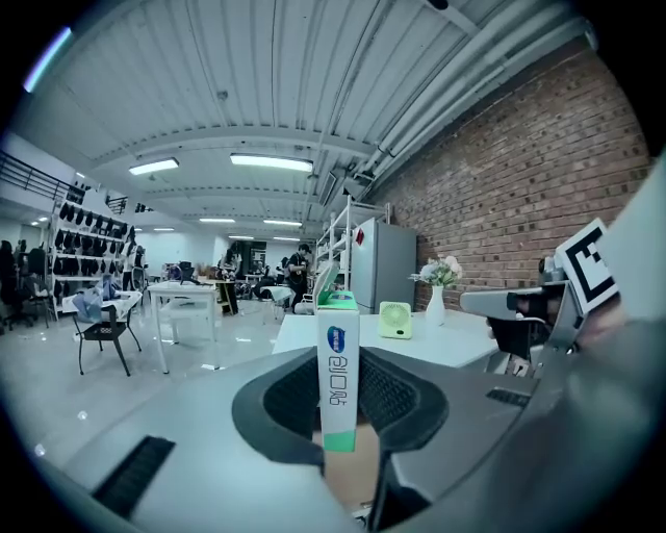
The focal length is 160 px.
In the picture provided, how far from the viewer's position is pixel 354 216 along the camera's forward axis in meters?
2.153

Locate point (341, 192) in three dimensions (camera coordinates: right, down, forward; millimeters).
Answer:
(118, -1331, 2603)

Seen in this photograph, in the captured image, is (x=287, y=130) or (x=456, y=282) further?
(x=287, y=130)

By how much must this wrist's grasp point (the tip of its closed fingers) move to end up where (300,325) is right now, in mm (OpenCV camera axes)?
(-170, 216, 587)

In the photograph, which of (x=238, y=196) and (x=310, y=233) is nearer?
(x=238, y=196)

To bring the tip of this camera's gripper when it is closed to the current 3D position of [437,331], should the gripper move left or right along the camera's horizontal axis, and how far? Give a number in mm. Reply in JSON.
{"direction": "right", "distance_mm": 465}

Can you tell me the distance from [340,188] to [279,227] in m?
2.192

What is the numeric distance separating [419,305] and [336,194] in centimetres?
245.6

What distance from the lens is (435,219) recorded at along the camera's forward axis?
1.354 m

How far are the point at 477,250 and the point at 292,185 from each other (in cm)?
342.0

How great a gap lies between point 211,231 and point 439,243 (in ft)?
16.687

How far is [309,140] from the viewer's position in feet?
5.669

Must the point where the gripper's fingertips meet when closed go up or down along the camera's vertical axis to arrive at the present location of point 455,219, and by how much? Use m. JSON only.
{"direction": "up", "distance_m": 0.475}

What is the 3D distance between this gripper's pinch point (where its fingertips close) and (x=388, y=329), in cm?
54.5

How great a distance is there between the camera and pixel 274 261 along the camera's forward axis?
4.053 m

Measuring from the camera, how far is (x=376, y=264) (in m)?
1.417

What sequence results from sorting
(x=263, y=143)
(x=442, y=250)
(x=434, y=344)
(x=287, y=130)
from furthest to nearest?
(x=263, y=143) → (x=287, y=130) → (x=442, y=250) → (x=434, y=344)

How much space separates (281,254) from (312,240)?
925 millimetres

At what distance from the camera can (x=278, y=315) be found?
3.233 meters

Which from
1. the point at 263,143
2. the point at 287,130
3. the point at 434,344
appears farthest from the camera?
the point at 263,143

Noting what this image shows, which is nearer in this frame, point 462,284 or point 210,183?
point 462,284

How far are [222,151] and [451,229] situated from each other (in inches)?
132.62

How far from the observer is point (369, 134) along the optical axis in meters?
1.736

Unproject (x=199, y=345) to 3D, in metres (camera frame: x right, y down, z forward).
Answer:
(-1.700, 0.972, 1.485)

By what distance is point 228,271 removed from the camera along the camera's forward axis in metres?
2.813

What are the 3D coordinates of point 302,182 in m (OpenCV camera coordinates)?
(-0.692, -1.792, 3.040)

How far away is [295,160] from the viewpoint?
187.1 cm
